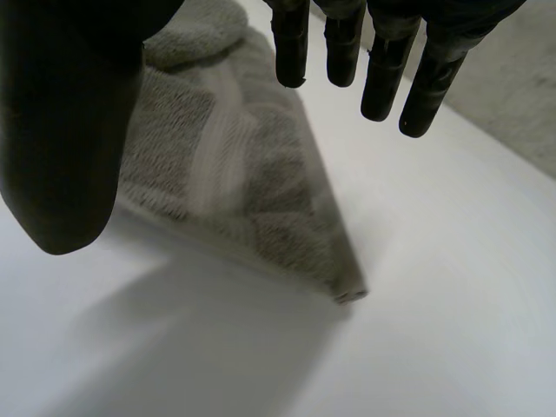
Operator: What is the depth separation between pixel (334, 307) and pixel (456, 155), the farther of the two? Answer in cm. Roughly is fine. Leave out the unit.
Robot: 23
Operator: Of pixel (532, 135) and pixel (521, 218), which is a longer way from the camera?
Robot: pixel (532, 135)
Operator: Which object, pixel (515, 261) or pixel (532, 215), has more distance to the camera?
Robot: pixel (532, 215)
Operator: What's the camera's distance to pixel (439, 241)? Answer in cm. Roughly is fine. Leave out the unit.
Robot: 41
